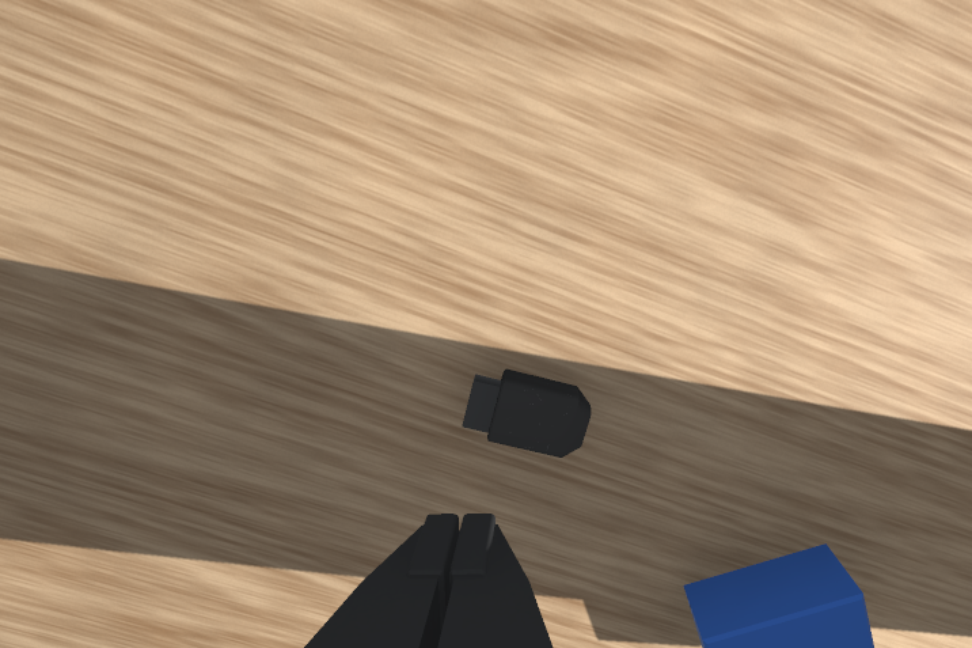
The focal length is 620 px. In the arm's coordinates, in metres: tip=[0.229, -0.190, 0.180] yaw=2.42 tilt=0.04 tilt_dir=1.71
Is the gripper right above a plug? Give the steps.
Plug: pixel (528, 413)
Where the gripper would land: (495, 355)
Error right in the picture ~ 0.012 m
Error up in the picture ~ -0.016 m
Picture right, in the arm's axes = (cos(yaw), sin(yaw)) = (cos(2.42), sin(2.42)) = (-0.751, 0.661)
Picture up, in the arm's axes = (-sin(yaw), cos(yaw)) = (-0.661, -0.751)
Move = error right * picture right + error up * picture up = 0.012 * (-0.751, 0.661) + (-0.016) * (-0.661, -0.751) = (0.002, 0.020) m
New position = tip + move = (0.229, -0.190) + (0.002, 0.020) = (0.231, -0.170) m
Distance to move = sqrt(0.002**2 + 0.020**2) = 0.02010 m
Lined up (within 0.02 m)? 0.02010 >= 0.02, so no
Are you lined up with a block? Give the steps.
Block: pixel (782, 607)
Where the gripper would land: (495, 355)
Error right in the picture ~ 0.104 m
Error up in the picture ~ -0.088 m
Picture right, in the arm's axes = (cos(yaw), sin(yaw)) = (cos(2.42), sin(2.42)) = (-0.751, 0.661)
Picture up, in the arm's axes = (-sin(yaw), cos(yaw)) = (-0.661, -0.751)
Move = error right * picture right + error up * picture up = 0.104 * (-0.751, 0.661) + (-0.088) * (-0.661, -0.751) = (-0.020, 0.135) m
New position = tip + move = (0.229, -0.190) + (-0.020, 0.135) = (0.209, -0.055) m
Distance to move = sqrt((-0.020)**2 + 0.135**2) = 0.136 m
Lined up (within 0.02 m)? 0.136 >= 0.02, so no
